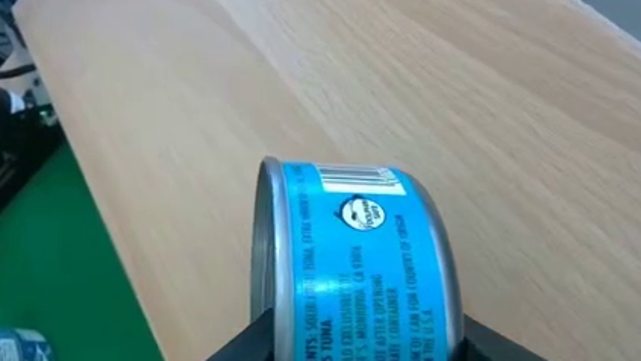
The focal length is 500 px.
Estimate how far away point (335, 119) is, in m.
0.182
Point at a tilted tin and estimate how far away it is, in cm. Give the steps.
Location: (355, 337)
Endpoints: (275, 342), (461, 342)
Span in the image = 461 − 275 = 186 px
Actual span ≈ 3.3 cm
Distance from the camera = focal length × actual span / span in the image = 500 × 3.3 / 186 = 8.9 cm
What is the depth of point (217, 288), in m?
0.191
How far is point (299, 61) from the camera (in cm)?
19.5
